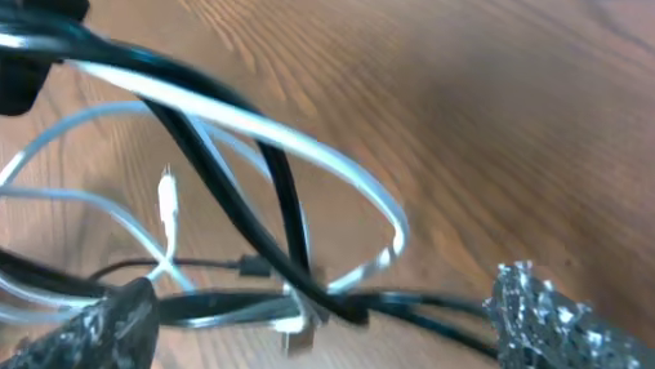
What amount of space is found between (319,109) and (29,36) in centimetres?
32.2

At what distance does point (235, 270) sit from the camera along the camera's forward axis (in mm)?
331

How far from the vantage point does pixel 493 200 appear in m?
0.287

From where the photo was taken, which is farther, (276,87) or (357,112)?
(276,87)

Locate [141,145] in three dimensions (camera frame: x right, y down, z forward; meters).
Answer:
(-0.208, -0.044, 0.457)

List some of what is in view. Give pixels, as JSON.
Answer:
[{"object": "black strand", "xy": [283, 191]}]

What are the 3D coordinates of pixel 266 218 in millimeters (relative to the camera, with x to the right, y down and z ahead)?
(-51, 28, 345)

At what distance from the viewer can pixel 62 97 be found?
0.583 metres

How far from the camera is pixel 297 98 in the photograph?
407 millimetres

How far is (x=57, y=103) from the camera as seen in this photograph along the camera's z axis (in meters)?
0.578

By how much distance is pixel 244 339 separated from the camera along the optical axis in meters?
0.298

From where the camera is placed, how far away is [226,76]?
468 millimetres

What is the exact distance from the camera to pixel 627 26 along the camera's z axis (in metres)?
0.322

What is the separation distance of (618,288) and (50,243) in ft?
1.590

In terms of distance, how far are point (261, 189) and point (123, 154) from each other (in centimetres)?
20.1

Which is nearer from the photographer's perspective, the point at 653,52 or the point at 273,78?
the point at 653,52

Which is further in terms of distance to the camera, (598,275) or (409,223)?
(409,223)

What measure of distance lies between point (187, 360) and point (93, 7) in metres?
0.687
